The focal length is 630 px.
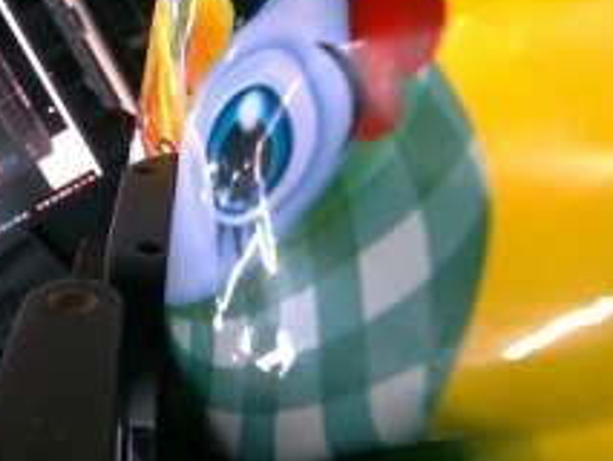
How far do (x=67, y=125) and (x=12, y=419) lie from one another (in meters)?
1.685

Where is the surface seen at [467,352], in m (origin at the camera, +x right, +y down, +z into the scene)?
(0.014, 0.011, 0.061)

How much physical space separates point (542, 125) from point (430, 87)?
11 mm

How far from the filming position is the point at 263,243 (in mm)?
73

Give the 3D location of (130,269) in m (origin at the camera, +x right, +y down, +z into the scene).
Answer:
(-0.027, 0.006, 0.093)

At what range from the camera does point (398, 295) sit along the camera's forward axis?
64 mm

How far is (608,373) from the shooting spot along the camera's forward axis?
0.057 metres

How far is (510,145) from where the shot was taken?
5.9 cm

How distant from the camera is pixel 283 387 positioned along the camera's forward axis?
71mm

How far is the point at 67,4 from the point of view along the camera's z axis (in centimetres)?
133.2

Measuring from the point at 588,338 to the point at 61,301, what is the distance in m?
0.062

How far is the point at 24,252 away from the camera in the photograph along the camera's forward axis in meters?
2.035

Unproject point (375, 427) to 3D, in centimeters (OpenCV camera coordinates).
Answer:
(0.7, 2.0, 6.6)

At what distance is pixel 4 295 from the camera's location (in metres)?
2.029

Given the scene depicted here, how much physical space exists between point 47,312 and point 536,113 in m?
0.060

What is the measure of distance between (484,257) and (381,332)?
0.013 meters

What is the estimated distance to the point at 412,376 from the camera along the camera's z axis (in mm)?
63
